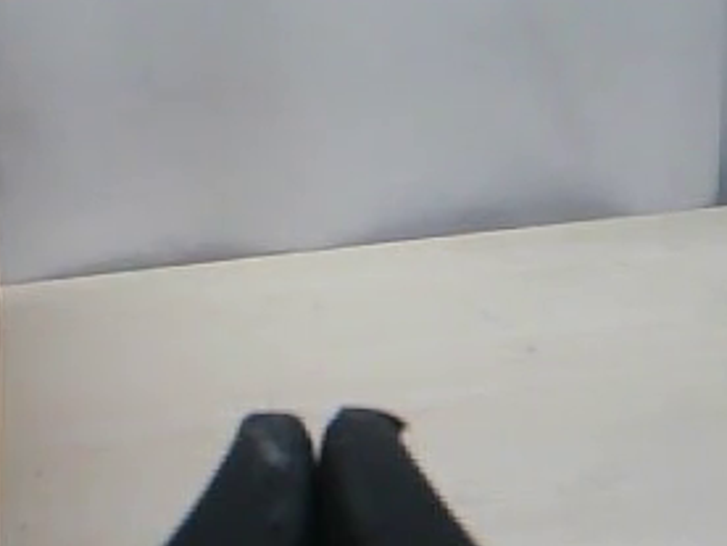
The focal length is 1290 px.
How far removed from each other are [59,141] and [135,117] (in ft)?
0.13

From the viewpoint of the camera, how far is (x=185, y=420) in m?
0.53

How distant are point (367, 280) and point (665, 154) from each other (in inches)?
7.12

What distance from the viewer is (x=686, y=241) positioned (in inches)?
26.07

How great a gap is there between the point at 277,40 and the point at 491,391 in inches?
8.51

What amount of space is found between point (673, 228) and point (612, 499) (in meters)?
0.25

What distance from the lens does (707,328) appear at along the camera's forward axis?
1.891ft

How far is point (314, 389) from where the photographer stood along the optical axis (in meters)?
0.55

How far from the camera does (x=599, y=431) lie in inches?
19.93

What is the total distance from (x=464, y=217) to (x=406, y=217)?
0.03 meters

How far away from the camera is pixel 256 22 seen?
2.088 feet

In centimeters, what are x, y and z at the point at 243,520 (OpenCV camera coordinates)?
(-0.9, 1.8, 9.4)

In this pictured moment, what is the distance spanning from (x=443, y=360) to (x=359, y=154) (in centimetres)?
15.2

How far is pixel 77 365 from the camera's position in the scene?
1.893ft

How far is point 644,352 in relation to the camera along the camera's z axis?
0.56 meters

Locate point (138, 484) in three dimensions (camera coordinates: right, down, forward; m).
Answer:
(-0.085, 0.079, 0.491)

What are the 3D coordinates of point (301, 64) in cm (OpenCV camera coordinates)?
(-3.1, -10.5, 64.8)

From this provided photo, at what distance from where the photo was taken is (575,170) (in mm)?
697
